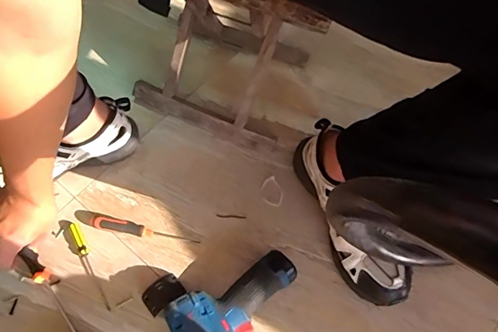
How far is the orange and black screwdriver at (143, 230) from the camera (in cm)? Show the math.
Edges: (88, 220), (200, 241)
True size across the line of sight ≈ 17.5 cm
Size in pixels = √((200 - 88)² + (241 - 220)²) = 114 px
Focal length ≈ 410 px
Distance from the camera = focal length × true size / size in pixels = 410 × 17.5 / 114 = 62.9 cm
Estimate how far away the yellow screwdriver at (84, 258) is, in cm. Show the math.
Edges: (73, 222), (107, 310)
True size across the line of sight ≈ 14.0 cm
Size in pixels = √((107 - 73)² + (310 - 222)²) = 94 px
Distance from the camera = focal length × true size / size in pixels = 410 × 14.0 / 94 = 61.1 cm
